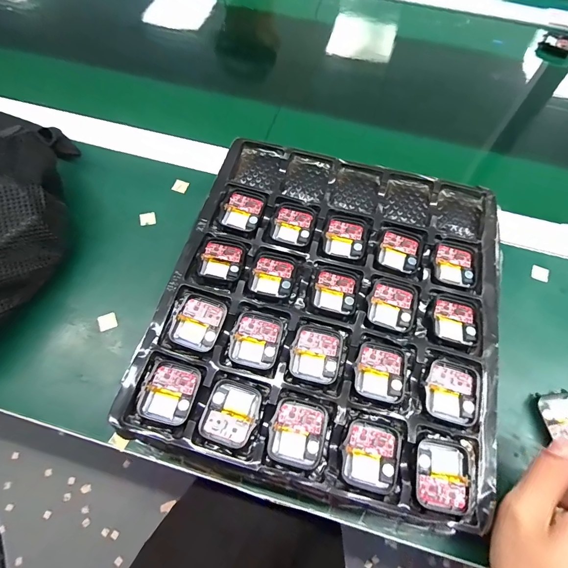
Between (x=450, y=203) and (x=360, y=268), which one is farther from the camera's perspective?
(x=450, y=203)

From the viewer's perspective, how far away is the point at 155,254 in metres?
0.406

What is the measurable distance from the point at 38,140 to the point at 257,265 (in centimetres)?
27.1

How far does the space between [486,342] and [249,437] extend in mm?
194

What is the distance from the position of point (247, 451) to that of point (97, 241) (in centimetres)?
26.3

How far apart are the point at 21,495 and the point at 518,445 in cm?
106.6

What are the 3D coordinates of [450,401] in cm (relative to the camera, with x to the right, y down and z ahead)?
(12.1, 8.5, 26.5)

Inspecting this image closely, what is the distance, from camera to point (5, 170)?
0.323 metres

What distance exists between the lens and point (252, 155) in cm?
37.3

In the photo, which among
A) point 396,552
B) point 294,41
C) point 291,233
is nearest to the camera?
point 291,233

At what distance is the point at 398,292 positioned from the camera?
1.000 ft

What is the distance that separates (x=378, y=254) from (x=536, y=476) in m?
0.194

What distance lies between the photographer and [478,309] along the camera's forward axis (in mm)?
298

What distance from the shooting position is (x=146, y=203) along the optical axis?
40.3 cm

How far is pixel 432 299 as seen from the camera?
0.303m

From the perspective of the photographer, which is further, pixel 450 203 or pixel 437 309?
pixel 450 203

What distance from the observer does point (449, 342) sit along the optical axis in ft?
0.932

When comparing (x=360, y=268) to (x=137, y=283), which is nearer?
(x=360, y=268)

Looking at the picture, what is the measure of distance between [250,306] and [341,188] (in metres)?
0.154

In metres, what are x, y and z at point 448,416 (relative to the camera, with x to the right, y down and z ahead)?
(0.117, 0.095, 0.261)

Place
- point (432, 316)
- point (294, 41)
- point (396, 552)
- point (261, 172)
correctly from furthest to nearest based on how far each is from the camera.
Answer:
1. point (294, 41)
2. point (396, 552)
3. point (261, 172)
4. point (432, 316)

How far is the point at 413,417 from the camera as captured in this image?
0.258 m

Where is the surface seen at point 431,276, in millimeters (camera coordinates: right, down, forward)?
(127, -7, 313)
